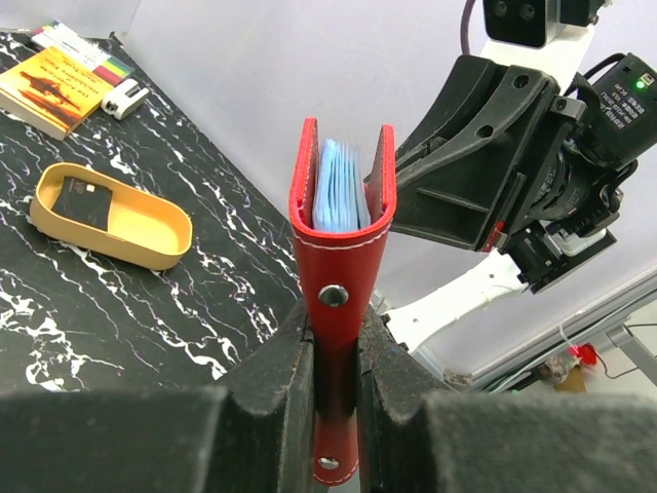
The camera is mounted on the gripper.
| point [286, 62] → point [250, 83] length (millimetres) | 87 |
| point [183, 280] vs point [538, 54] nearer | point [538, 54] |
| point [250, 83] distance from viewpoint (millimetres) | 865 |
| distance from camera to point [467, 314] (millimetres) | 587 |
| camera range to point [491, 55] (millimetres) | 264 |
